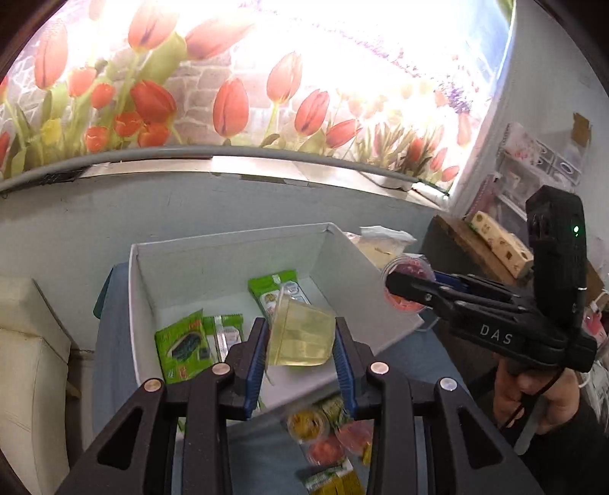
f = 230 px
Question: What depth does the camera see the surface at (475, 387) at?
a. 27.2 inches
b. 7.4 inches
c. 14.2 inches
Answer: a.

Question: What depth does the camera see the surface at (130, 268) at?
a. 7.3 inches
b. 15.6 inches
c. 3.4 inches
Answer: a.

Question: What depth does the camera see the surface at (127, 320) at?
a. 2.6 inches
b. 5.2 inches
c. 10.1 inches
d. 19.9 inches
Answer: c.

